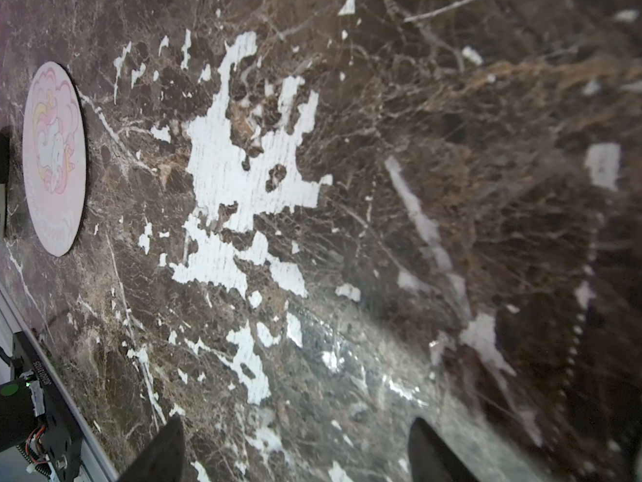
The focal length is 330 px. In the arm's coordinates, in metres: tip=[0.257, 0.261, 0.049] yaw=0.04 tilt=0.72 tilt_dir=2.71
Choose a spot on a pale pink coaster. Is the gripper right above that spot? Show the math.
Pale pink coaster: pixel (52, 128)
Where the gripper would land: (371, 341)
Error right in the image ≈ -0.341 m
Error up in the image ≈ 0.092 m
Image right, in the arm's axes = (cos(yaw), sin(yaw)) = (cos(0.04), sin(0.04)) = (0.999, 0.040)
Image up, in the arm's axes = (-sin(yaw), cos(yaw)) = (-0.040, 0.999)
Move = error right × image right + error up × image up = -0.341 × (0.999, 0.040) + 0.092 × (-0.040, 0.999) = (-0.344, 0.078) m
Goal = tip + move = (0.257, 0.261) + (-0.344, 0.078) = (-0.087, 0.339) m
Distance to move = √((-0.344)² + 0.078²) = 0.353 m
Lined up (within 0.02 m)? 0.353 ≥ 0.02, so no
